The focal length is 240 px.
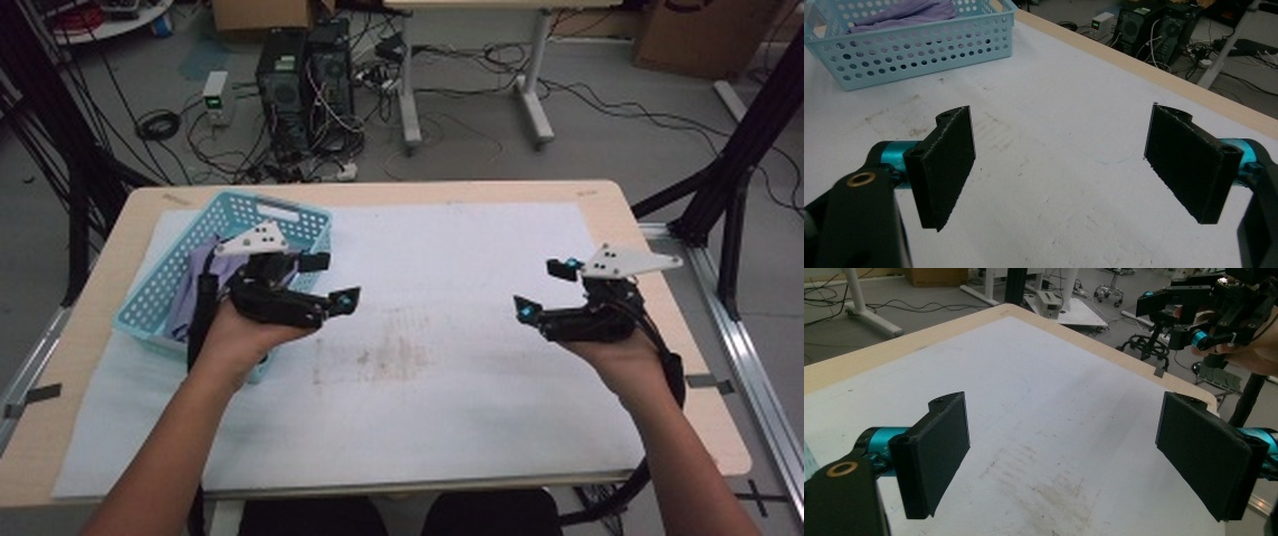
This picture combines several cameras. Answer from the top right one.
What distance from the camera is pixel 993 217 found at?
237 mm

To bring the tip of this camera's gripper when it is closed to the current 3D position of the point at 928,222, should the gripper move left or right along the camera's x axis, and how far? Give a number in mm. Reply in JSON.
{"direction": "left", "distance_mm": 46}

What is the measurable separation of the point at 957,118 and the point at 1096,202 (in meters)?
0.20

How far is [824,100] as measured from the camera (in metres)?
0.34

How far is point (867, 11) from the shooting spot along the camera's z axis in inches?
17.94

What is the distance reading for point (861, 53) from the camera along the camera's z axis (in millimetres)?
335

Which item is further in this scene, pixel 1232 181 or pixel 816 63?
pixel 816 63

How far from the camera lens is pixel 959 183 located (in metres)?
0.10

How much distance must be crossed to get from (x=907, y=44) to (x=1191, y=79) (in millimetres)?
1692

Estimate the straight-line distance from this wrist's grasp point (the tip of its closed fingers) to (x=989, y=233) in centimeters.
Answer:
15.4

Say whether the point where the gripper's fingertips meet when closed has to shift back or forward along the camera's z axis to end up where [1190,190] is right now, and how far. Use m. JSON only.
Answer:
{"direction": "back", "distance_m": 0.029}

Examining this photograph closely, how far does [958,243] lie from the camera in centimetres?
21.9

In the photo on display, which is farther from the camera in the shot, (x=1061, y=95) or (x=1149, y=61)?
(x=1149, y=61)

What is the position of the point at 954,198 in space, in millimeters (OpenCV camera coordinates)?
(-33, 25, 93)

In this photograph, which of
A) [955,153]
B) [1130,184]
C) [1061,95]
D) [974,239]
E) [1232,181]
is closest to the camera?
[1232,181]

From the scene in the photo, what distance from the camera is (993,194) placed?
0.25 metres

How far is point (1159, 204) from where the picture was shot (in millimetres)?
253

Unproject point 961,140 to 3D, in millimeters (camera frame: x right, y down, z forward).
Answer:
(-33, 3, 101)

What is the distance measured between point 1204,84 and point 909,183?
67.24 inches

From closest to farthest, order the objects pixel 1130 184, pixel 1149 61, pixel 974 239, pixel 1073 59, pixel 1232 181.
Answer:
pixel 1232 181
pixel 974 239
pixel 1130 184
pixel 1073 59
pixel 1149 61

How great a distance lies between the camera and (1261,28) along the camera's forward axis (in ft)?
4.26

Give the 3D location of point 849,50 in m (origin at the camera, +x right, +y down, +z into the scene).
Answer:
(-0.257, -0.111, 0.324)

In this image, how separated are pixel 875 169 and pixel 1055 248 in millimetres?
186

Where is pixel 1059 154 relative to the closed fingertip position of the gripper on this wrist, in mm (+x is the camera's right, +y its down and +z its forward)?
(14, 19, 181)

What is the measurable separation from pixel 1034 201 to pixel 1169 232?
0.443ft

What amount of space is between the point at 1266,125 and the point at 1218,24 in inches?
91.83

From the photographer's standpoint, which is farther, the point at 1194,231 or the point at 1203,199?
the point at 1194,231
